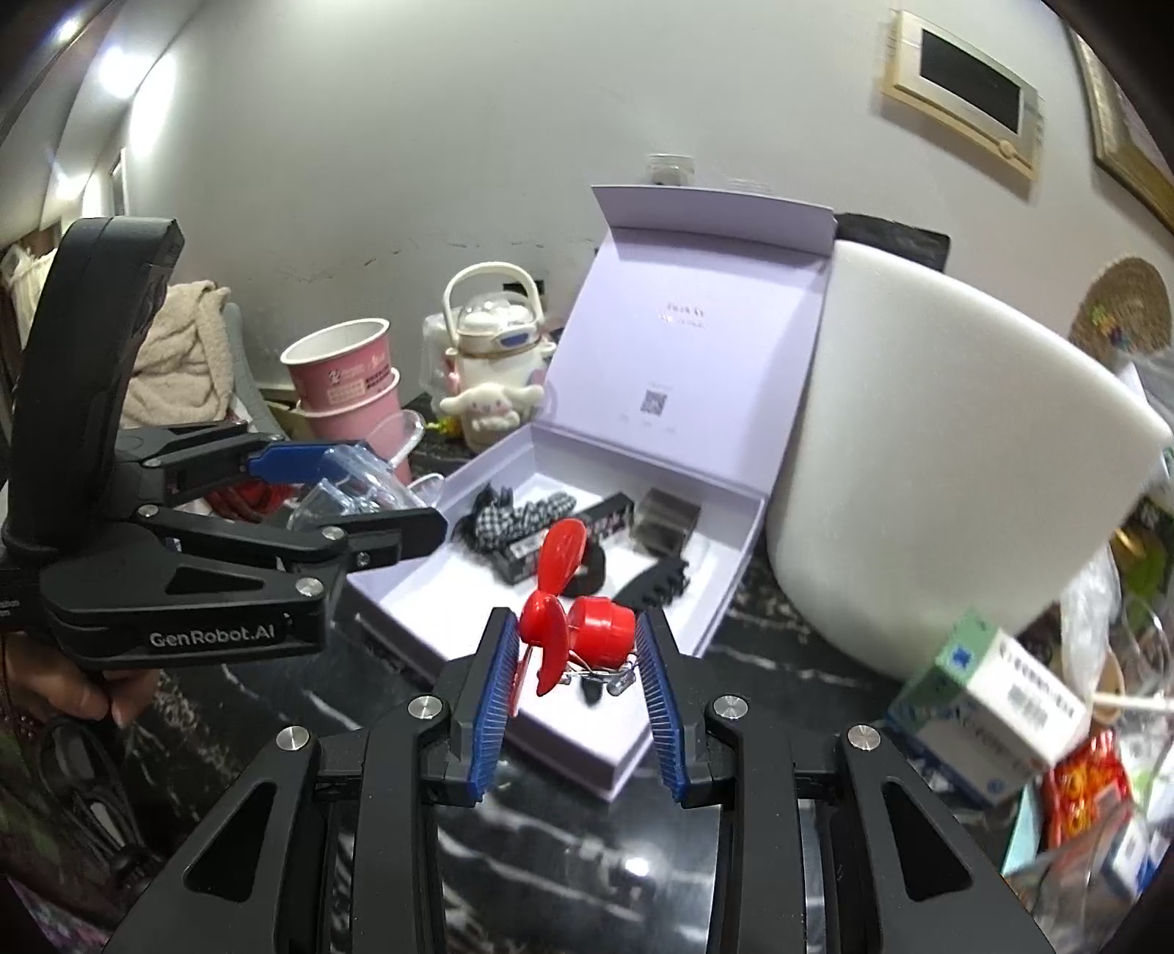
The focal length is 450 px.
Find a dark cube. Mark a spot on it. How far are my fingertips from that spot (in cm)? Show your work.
Where the fingertips would meet: pixel (582, 625), depth ≈ 12.9 cm
Dark cube: pixel (668, 522), depth ≈ 33.3 cm
Ahead = object depth − fingertip depth = 33.3 − 12.9 = 20.4 cm
Right of the fingertips ≈ 6.6 cm
Down from the fingertips ≈ -2.1 cm
Distance = √(ahead² + right² + down²) = √(20.4² + 6.6² + (-2.1)²) = 21.5 cm
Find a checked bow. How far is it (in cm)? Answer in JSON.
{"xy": [525, 514], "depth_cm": 32.4}
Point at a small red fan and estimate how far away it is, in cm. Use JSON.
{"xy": [580, 624], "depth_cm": 11.7}
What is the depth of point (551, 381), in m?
0.405
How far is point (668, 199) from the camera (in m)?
0.334
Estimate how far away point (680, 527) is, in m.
0.329
